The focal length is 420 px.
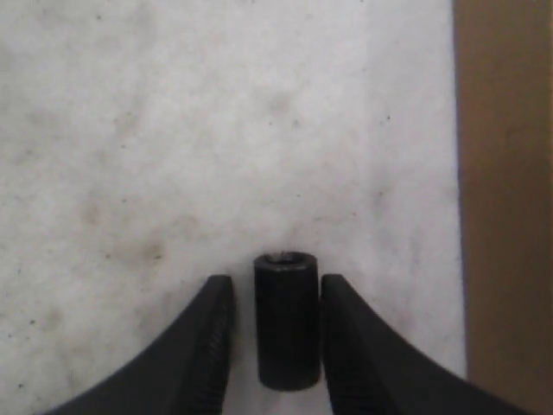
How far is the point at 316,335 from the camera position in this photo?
11.2cm

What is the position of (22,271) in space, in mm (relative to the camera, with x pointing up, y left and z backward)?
(-22, 67, -112)

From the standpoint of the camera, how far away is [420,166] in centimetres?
13.2

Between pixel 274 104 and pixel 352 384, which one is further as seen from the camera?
pixel 274 104

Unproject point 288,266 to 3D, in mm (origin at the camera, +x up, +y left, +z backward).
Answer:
(-20, -3, -109)

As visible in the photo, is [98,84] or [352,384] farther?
[98,84]

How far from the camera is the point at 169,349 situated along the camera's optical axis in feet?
0.257

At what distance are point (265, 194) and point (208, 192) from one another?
0.65 inches

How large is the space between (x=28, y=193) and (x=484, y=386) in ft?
0.470

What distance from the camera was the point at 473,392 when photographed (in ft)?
0.214

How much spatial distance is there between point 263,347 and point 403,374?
49 millimetres

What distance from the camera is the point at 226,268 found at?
0.123m

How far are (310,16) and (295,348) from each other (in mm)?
92

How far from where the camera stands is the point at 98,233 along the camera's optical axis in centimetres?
11.5

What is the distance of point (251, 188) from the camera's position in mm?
122

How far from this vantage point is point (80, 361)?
0.117 metres

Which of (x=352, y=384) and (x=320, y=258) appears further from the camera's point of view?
(x=320, y=258)
